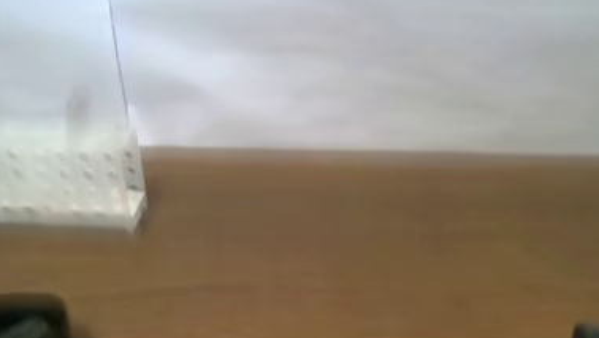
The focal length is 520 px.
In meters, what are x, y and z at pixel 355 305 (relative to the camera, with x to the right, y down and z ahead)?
(0.046, 0.111, 0.417)

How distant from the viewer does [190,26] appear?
1.958ft

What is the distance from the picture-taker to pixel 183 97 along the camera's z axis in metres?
0.636

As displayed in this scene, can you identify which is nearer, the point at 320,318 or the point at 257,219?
the point at 320,318

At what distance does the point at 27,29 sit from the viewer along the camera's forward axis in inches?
23.56

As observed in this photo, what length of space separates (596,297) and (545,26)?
314mm

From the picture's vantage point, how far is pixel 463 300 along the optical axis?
42.4cm

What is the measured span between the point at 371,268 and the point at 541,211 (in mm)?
219

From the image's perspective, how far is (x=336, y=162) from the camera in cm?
63.7

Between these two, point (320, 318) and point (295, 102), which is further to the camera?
point (295, 102)

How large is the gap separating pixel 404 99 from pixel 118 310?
403 mm

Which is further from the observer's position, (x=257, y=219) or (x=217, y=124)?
(x=217, y=124)

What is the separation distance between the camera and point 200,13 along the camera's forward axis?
0.590 metres

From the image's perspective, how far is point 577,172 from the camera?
2.053ft

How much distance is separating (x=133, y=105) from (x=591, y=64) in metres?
0.548

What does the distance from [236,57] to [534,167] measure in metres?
0.386

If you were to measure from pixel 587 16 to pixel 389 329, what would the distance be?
1.413ft

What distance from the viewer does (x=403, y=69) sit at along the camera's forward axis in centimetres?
61.4

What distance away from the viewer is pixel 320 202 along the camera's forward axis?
55.8cm

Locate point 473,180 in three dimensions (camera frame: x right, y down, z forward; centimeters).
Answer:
(20.5, 1.4, 60.6)

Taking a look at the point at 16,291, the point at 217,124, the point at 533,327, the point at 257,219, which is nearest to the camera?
the point at 533,327

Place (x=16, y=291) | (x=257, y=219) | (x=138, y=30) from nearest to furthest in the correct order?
(x=16, y=291), (x=257, y=219), (x=138, y=30)

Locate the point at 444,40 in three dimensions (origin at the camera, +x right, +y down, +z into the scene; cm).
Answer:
(16.6, -14.6, 59.8)
